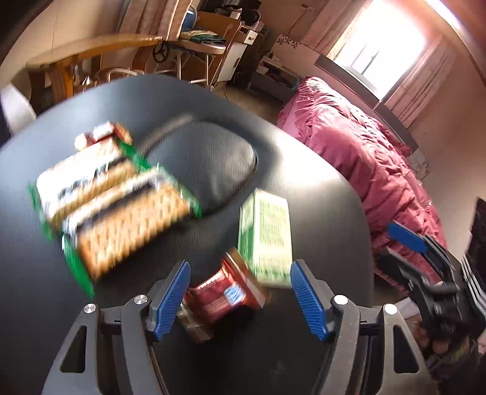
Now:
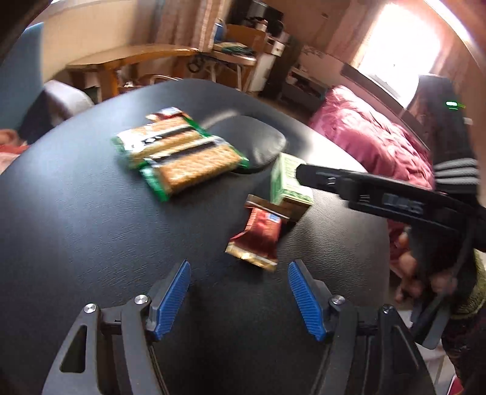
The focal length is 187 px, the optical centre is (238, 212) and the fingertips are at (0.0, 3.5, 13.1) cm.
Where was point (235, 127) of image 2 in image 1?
[187, 143]
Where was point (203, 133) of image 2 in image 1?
[142, 164]
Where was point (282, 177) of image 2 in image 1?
[254, 236]
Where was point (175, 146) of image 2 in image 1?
[99, 196]
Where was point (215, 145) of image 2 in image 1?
[152, 189]
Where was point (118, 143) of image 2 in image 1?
[34, 197]
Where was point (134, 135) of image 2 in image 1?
[51, 181]
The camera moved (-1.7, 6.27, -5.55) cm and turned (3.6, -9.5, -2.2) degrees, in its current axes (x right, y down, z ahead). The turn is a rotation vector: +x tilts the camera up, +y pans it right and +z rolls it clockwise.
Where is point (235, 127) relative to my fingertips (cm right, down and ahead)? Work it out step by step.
Match in image 1: (187, 143)
Lens distortion: too large to triangulate
Estimated depth: about 27.2 cm
Right of the camera: about -0.6 cm
Down from the camera: about -13.4 cm
From the fingertips = (right, down, depth) - fingertips = (-0.6, -13.4, 27.2) - (0.0, 3.5, 13.1) = (-0.6, -16.9, 14.1) cm
Between the fingers? no
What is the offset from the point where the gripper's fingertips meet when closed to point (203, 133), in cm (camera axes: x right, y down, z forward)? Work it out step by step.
Match in image 1: (142, 164)
Lens distortion: large, but it has little effect on this depth
Corrected for the turn = (142, 164) rotated by (-3.6, 9.5, 2.2) degrees = (181, 176)
Disparity in y = 176 - 133 = 43 px
Pixels from centre = 176 - 212 = -36 px
Depth = (focal length * move down - pixels from centre * move ahead) / disparity = (187 * 6.27 - (-36) * (-5.55)) / 43 = (1172.49 - 199.8) / 43 = 972.69 / 43 = 22.6 cm
Right of the camera: about -4.6 cm
Down from the camera: about -10.3 cm
From the fingertips = (right, down, depth) - fingertips = (-4.6, -10.3, 22.6) - (0.0, 3.5, 13.1) = (-4.6, -13.8, 9.5) cm
Between the fingers? no
